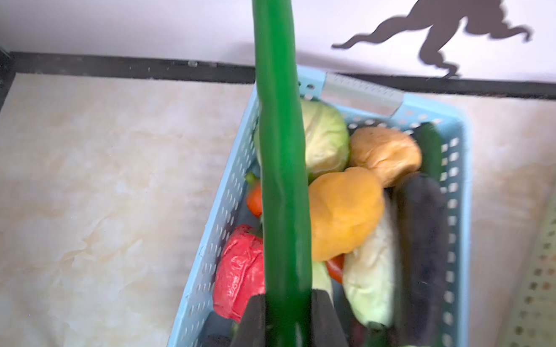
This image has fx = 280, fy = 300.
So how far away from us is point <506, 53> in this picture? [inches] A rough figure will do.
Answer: Depth: 14 in.
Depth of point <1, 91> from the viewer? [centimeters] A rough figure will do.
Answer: Approximately 37 cm.
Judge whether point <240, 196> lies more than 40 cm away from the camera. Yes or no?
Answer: no
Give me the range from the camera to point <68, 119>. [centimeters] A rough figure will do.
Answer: Looks like 35 cm.
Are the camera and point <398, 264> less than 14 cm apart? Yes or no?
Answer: no
